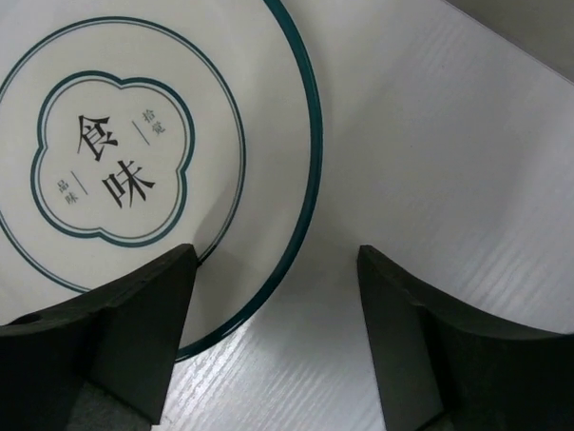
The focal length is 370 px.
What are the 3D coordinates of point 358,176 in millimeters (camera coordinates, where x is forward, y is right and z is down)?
(147, 28, -15)

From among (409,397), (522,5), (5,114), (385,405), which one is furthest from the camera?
(5,114)

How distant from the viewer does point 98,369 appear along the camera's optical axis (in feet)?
0.247

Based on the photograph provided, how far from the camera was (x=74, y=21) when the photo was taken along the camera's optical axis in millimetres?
153

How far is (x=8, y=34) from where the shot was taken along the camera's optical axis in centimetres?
15.4

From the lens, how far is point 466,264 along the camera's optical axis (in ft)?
0.477

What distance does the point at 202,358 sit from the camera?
15.9 centimetres

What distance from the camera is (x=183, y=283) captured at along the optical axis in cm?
13.3

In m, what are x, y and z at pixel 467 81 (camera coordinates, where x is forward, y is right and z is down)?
(0.142, 0.070, -0.052)

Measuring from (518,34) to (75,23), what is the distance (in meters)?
0.178

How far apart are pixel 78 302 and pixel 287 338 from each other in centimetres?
8.8

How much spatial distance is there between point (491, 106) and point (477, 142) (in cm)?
1.5

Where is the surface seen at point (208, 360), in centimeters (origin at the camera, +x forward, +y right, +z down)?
(15.9, -3.3, 6.1)

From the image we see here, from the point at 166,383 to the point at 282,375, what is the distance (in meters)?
0.055

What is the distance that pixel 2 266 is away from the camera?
161 mm

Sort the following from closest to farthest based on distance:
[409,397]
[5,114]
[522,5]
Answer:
[409,397] → [522,5] → [5,114]

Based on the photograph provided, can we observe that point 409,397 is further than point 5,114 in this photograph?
No

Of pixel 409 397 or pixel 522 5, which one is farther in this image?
pixel 522 5

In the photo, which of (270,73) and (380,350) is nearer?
(380,350)

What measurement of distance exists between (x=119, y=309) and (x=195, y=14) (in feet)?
0.389

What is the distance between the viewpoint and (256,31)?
0.469 feet

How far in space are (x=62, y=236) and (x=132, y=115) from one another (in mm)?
60

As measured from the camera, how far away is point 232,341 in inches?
6.20
